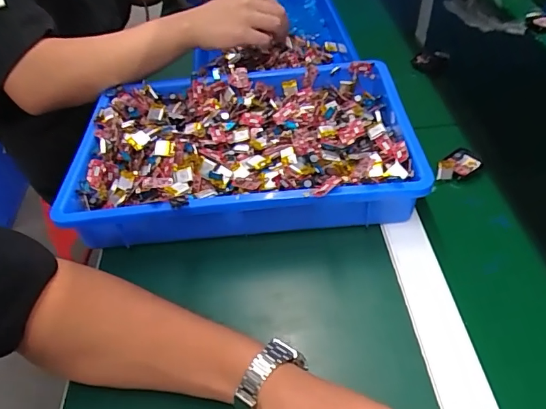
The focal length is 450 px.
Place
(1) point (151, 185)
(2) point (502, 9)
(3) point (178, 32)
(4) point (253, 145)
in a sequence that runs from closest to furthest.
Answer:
(1) point (151, 185) → (4) point (253, 145) → (3) point (178, 32) → (2) point (502, 9)

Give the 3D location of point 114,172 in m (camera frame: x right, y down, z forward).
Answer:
(-0.170, -0.035, 0.488)

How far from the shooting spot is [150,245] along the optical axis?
47.3 centimetres

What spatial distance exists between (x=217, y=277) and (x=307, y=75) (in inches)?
11.23

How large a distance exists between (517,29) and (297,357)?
1.05m

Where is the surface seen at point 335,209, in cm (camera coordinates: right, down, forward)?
(6.0, 0.5, 43.6)

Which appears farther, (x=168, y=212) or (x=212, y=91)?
(x=212, y=91)

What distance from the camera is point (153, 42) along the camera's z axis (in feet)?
1.93

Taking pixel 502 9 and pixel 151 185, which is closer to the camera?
pixel 151 185

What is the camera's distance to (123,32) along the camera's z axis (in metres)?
0.57

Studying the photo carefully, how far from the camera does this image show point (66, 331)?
0.35 meters

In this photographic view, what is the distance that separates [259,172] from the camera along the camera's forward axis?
18.06 inches

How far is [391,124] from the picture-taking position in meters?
0.52

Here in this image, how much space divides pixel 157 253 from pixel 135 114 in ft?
0.58

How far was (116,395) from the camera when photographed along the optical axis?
1.198 feet

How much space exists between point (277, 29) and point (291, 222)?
29.6 cm

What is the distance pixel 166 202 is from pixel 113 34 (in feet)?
0.90

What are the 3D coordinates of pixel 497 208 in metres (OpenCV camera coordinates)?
(0.237, 0.004, 0.479)

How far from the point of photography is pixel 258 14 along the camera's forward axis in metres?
0.58

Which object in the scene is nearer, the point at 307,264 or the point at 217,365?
the point at 217,365

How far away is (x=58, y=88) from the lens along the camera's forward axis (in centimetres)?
59.1

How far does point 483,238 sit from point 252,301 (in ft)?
0.77

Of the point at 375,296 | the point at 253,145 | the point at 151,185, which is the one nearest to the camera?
the point at 375,296
